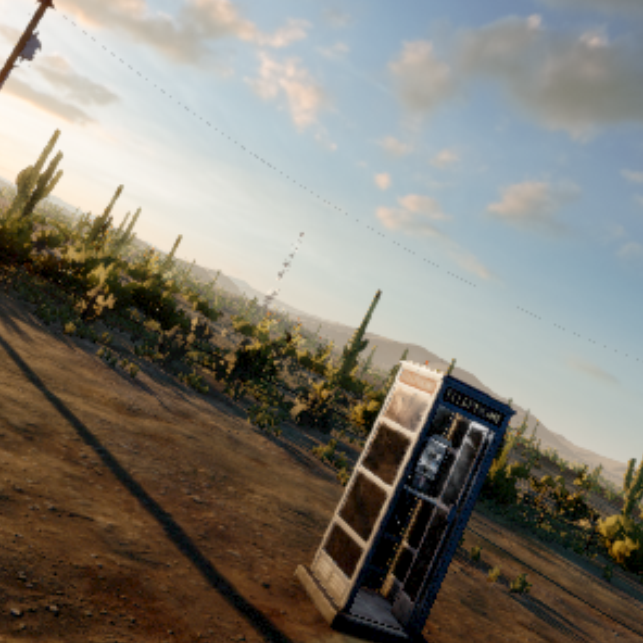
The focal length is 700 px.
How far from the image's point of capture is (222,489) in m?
10.4

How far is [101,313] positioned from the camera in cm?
2194

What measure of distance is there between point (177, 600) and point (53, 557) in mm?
1077

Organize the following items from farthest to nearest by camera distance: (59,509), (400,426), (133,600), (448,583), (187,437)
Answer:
(187,437)
(448,583)
(400,426)
(59,509)
(133,600)

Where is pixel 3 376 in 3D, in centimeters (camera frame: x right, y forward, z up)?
(-459, 1062, -76)

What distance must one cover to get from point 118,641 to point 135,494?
3.30 metres

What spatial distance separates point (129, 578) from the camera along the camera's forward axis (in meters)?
6.17

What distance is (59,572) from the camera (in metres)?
5.69

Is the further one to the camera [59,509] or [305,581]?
[305,581]

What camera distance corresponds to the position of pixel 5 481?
6875mm

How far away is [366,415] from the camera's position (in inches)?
1210

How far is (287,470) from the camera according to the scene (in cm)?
1440

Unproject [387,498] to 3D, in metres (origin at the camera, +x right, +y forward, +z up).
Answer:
(0.71, 7.32, -1.79)

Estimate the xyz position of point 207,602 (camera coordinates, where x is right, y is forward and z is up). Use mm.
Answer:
(-961, 6427, -2428)

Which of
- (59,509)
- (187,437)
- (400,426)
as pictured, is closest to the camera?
(59,509)

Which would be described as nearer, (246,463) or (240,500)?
(240,500)

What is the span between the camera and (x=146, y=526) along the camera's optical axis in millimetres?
7483

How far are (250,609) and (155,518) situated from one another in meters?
1.69

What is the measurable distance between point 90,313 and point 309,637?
17046mm

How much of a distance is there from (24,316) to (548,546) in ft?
57.0

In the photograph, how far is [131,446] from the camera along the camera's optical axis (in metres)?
10.3

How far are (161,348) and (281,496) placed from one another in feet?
36.4

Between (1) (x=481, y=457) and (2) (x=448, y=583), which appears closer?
(1) (x=481, y=457)
